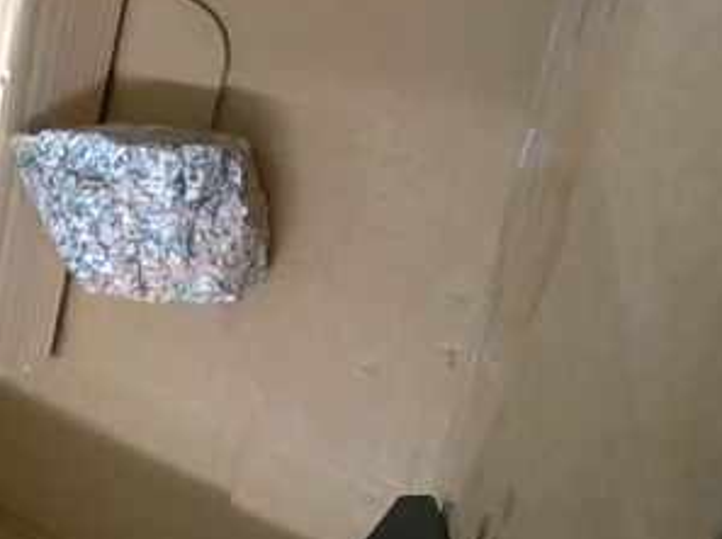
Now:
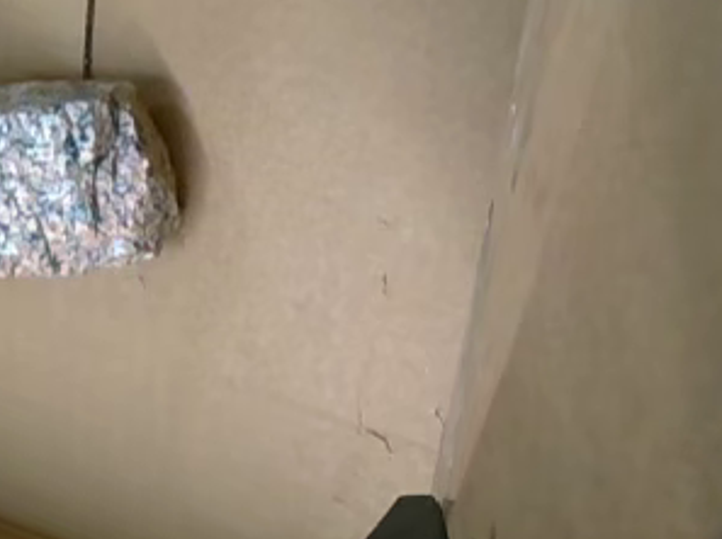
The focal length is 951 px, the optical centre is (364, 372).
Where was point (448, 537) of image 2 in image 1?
on the gripper
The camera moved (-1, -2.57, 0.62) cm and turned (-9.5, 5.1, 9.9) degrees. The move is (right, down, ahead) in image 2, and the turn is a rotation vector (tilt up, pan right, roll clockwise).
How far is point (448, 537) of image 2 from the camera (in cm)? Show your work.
In image 1: it moves with the camera, so can't triangulate
Depth ≈ 9.5 cm
